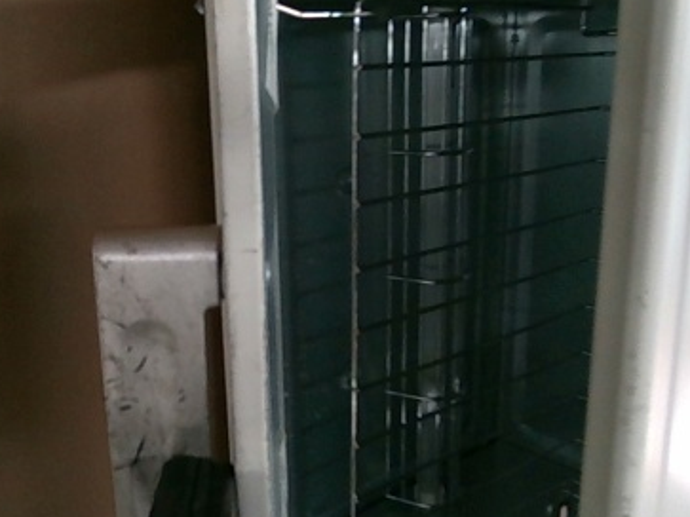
Estimate the true distance between the pale handle seen at (154,354) and the point at (432,261). Roughly is fine.
Answer:
About 10 inches
Compute the depth of the pale handle seen at (154,354) in camera coordinates. Roughly is fine.
Answer:
About 6 inches
Find the depth of the point at (120,286). Roughly is fine.
Answer:
About 6 inches
Could you work out the distance between the point at (40,322) and the point at (191,162)? Roughly is fine.
Answer:
About 4 inches
Let me check the distance from the point at (120,286) to the point at (542,109). Roughly is fine.
Answer:
About 13 inches
Range to the point at (468,37)? Roughly is fine.
Answer:
About 15 inches
